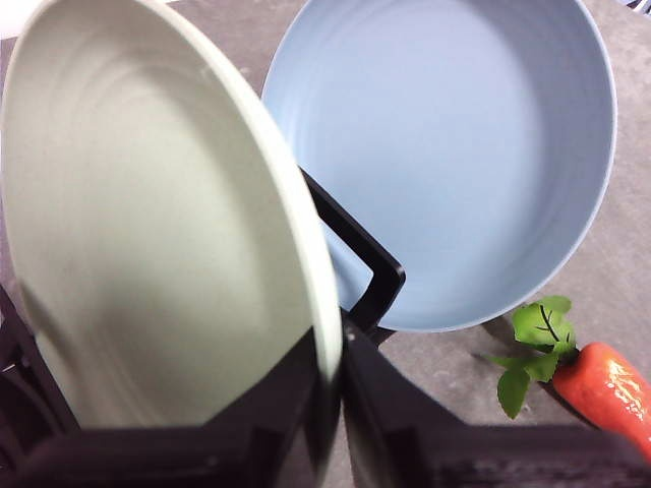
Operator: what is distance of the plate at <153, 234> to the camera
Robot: 17.0 cm, roughly.
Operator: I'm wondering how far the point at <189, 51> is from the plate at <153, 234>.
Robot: 7.5 cm or so.
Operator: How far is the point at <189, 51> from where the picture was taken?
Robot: It's about 11.9 cm away.
